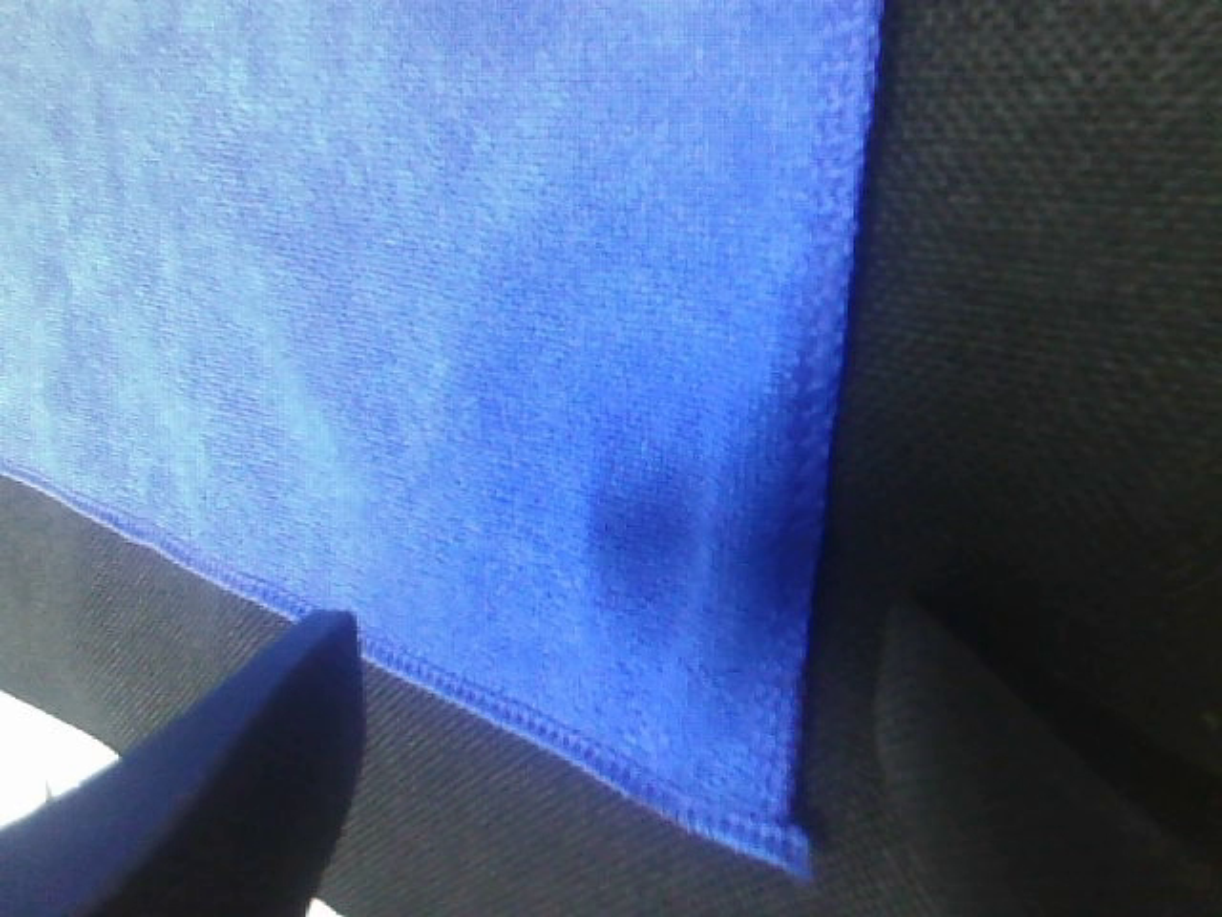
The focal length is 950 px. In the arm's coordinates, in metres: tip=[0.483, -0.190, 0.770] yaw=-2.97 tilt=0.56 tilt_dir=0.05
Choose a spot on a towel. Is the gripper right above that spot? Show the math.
Towel: at (422, 316)
Spot straight below the gripper: (688, 605)
Error right in the image ≈ -0.048 m
Error up in the image ≈ 0.037 m
Image right, in the arm's axes = (cos(yaw), sin(yaw)) = (cos(-2.97), sin(-2.97)) = (-0.985, -0.171)
Image up, in the arm's axes = (-sin(yaw), cos(yaw)) = (0.171, -0.985)
Move = error right × image right + error up × image up = -0.048 × (-0.985, -0.171) + 0.037 × (0.171, -0.985) = (0.054, -0.028) m
Target = tip + move = (0.483, -0.190) + (0.054, -0.028) = (0.537, -0.218) m
Length of the move = √(0.054² + (-0.028)²) = 0.061 m
Lined up (within 0.02 m)? 0.061 ≥ 0.02, so no
